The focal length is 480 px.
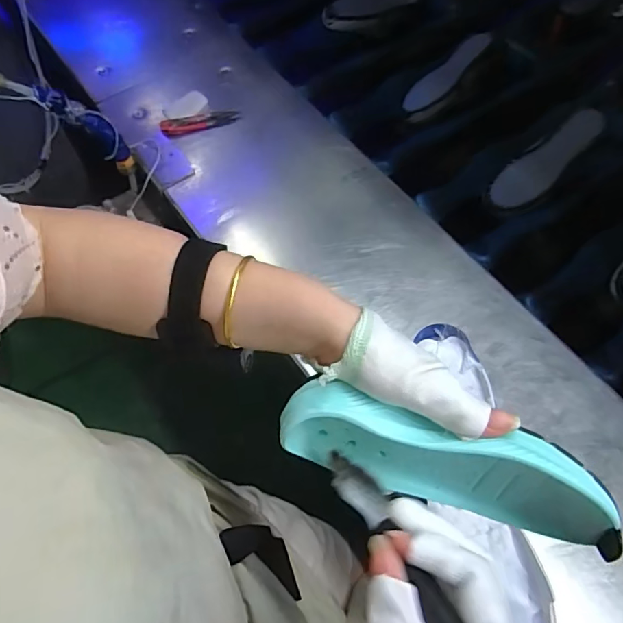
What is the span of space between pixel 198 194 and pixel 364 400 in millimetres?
409

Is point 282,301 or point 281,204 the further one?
point 281,204

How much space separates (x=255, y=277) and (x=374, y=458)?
0.469ft

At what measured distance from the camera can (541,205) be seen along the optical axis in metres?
0.63

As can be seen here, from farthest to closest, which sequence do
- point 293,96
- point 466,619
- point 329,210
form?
1. point 293,96
2. point 329,210
3. point 466,619

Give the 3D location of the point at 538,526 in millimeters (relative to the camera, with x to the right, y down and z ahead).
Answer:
(142, 135, 302)

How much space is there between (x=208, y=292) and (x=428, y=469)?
182 millimetres

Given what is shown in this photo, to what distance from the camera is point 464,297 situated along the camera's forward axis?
0.52 meters

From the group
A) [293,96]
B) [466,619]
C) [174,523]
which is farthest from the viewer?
[293,96]

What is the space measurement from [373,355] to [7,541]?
0.18 metres

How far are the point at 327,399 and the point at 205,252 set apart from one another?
0.398ft

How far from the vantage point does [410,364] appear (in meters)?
0.28

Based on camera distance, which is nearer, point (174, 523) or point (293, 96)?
point (174, 523)

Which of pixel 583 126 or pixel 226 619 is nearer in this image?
pixel 226 619

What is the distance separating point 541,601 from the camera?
14.50 inches

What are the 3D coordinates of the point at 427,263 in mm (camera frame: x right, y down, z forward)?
(130, -54, 540)

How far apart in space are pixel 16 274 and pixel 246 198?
0.36 m

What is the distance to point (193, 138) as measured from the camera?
2.098 ft

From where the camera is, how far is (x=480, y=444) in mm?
271

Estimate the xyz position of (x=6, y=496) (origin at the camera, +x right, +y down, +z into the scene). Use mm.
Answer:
(-110, 66, 176)

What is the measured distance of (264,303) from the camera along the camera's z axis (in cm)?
29.5

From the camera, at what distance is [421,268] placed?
53.8cm

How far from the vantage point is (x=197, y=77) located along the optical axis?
0.69 metres
